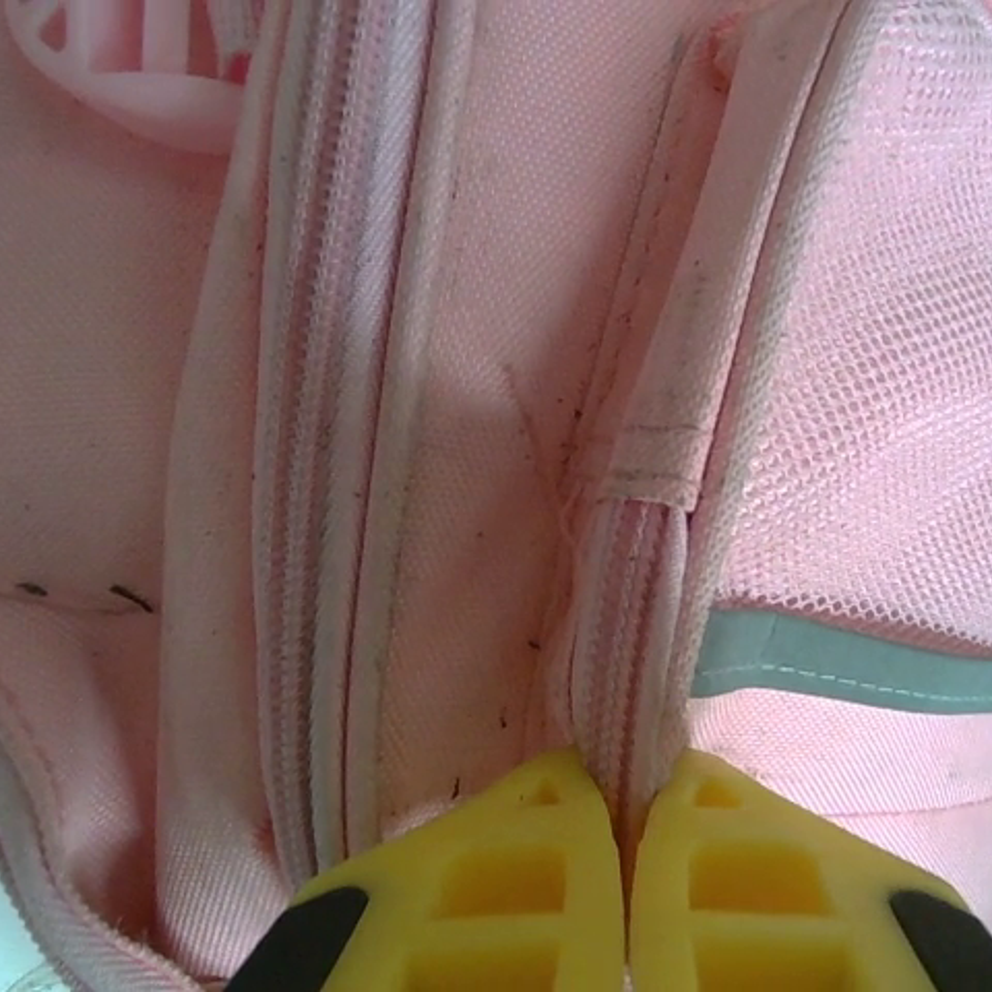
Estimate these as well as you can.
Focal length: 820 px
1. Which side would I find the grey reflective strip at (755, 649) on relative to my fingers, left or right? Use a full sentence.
Relative to the gripper, the grey reflective strip at (755, 649) is on the right.
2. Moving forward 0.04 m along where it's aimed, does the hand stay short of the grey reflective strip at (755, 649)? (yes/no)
no
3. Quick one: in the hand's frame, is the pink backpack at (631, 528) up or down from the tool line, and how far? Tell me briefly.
It's 0.031 m up in the gripper's frame.
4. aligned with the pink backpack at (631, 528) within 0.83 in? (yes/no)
no
